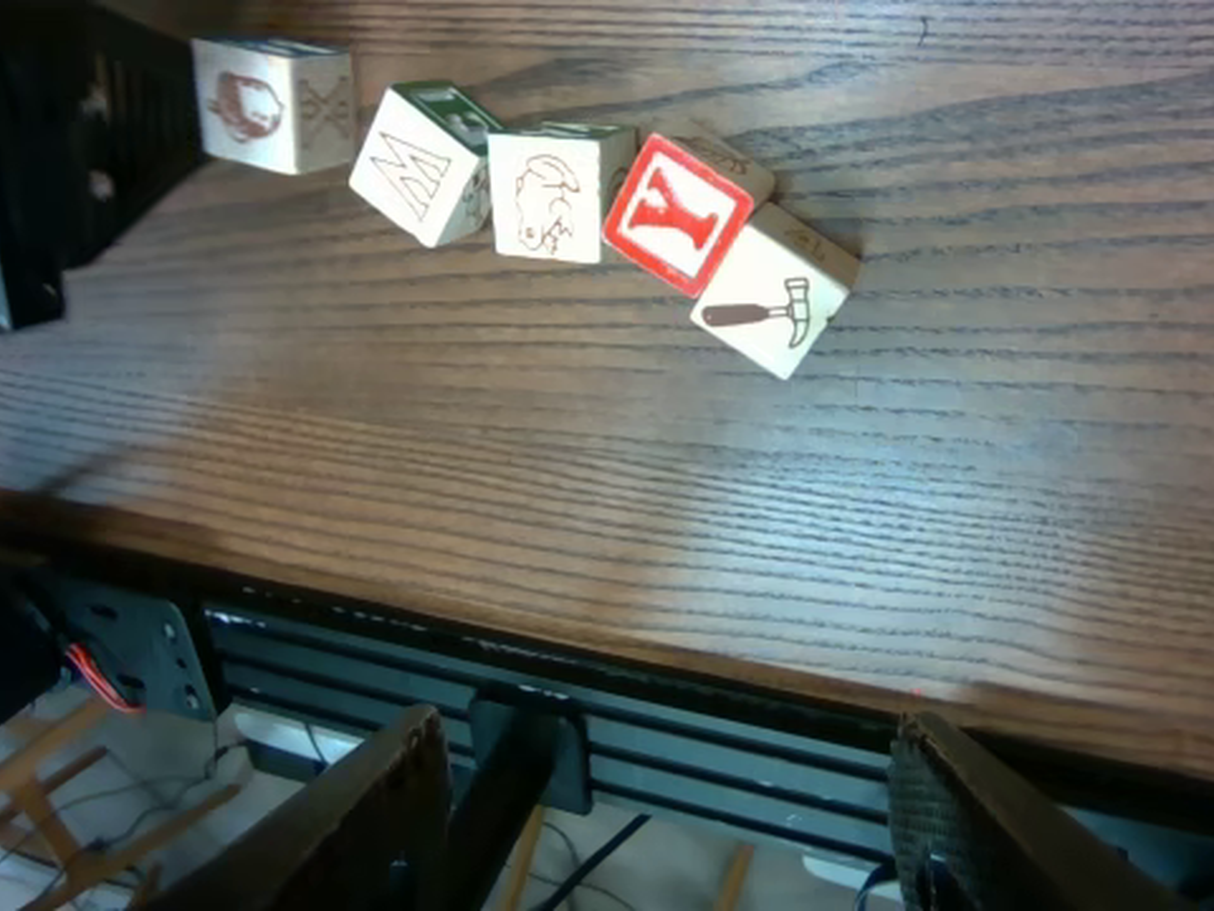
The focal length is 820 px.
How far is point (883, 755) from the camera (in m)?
0.271
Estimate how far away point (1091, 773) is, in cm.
25.3
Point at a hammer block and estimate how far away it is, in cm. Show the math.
Position in the image: (770, 302)
Edges: (726, 258), (828, 325)
Size in the image = sqrt((828 - 726)^2 + (325 - 258)^2) = 122 px
Actual size ≈ 3.0 cm
Depth = focal length * actual size / size in the image = 820 * 3.0 / 122 = 20.2 cm
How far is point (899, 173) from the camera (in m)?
0.208
